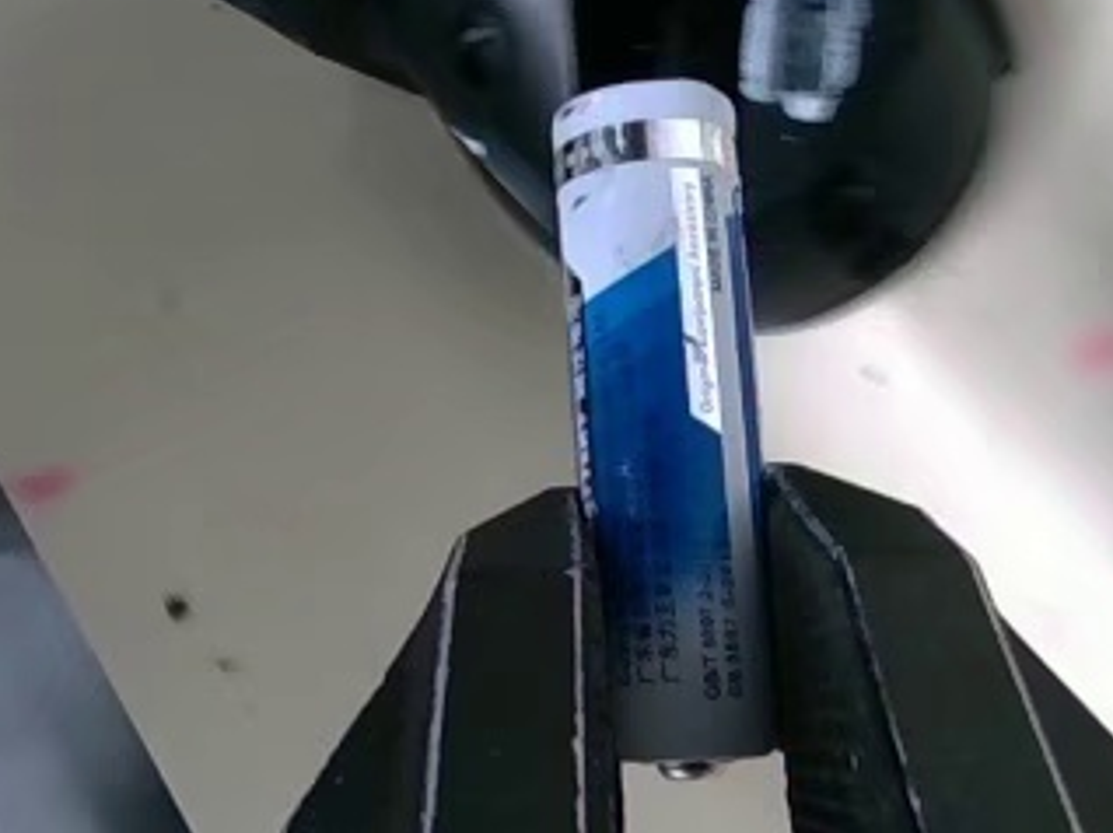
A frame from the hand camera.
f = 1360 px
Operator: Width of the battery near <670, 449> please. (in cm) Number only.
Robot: 1.2
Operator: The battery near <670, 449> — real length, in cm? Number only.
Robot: 4.7
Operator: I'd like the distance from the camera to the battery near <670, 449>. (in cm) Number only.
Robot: 9.1
